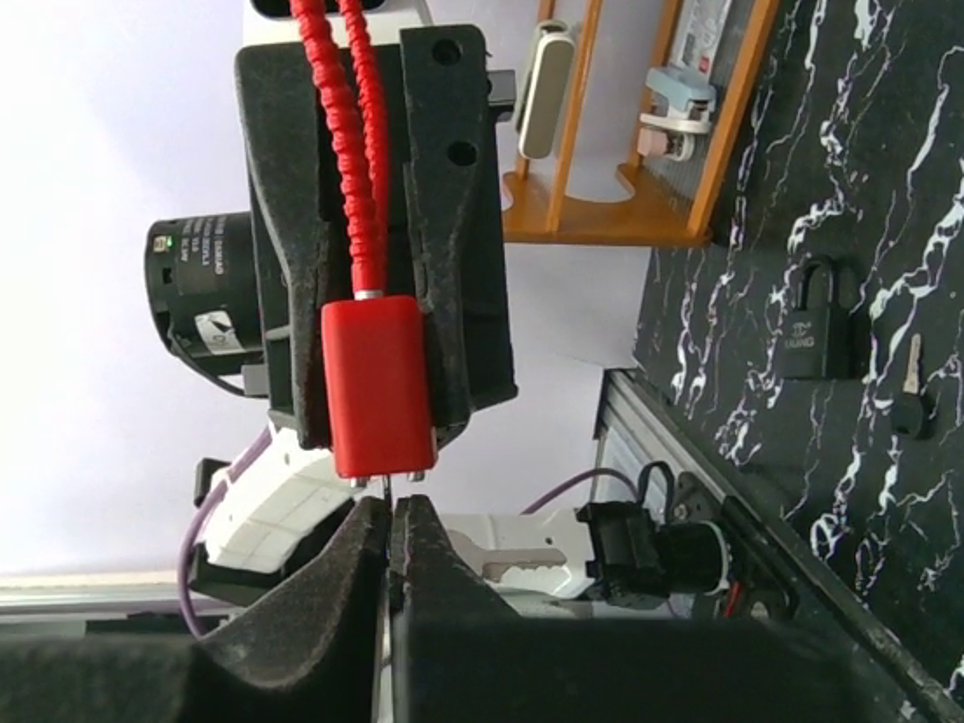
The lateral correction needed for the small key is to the right.
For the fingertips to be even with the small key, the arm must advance 21.3 cm.
